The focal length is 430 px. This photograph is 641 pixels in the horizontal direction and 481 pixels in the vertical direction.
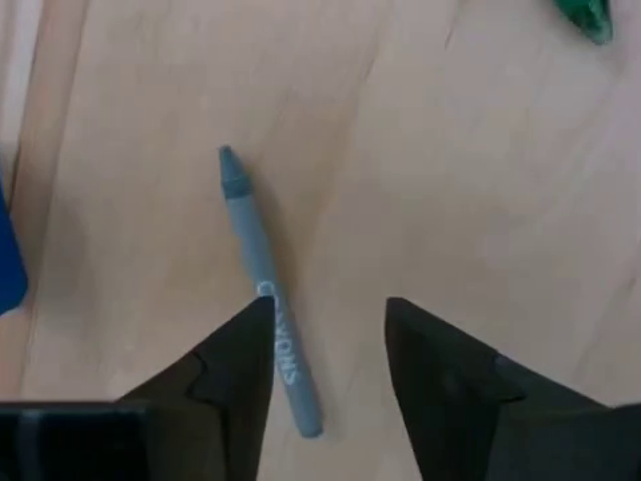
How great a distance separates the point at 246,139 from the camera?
0.129 metres

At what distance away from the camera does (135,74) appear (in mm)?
124

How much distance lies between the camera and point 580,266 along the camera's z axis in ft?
0.462

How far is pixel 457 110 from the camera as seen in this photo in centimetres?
12.9

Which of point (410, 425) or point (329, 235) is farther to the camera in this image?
point (329, 235)

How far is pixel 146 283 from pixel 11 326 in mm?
50

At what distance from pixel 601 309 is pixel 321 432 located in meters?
0.101

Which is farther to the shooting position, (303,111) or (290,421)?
(290,421)

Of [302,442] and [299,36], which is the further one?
[302,442]

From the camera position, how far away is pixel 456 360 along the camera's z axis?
72 mm

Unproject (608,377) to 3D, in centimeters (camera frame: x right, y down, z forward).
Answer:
(9.7, 4.6, 15.0)

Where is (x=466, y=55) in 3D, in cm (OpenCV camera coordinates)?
(4.2, -5.3, 12.6)

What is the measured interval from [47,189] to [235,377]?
0.105 meters

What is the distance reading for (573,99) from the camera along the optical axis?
13.0cm

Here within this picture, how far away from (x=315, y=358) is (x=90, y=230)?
0.084m

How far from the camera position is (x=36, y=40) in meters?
0.121

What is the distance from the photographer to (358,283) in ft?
0.458
